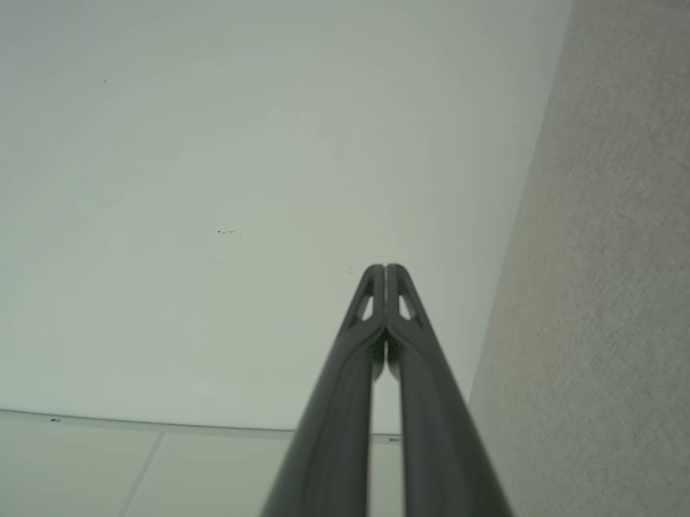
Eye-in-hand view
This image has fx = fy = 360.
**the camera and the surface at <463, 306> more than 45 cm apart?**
Yes

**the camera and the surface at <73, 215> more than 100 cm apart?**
No

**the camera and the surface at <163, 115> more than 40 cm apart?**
Yes

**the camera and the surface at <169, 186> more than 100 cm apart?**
No

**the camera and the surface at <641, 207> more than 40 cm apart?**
No

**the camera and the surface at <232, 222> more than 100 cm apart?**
No

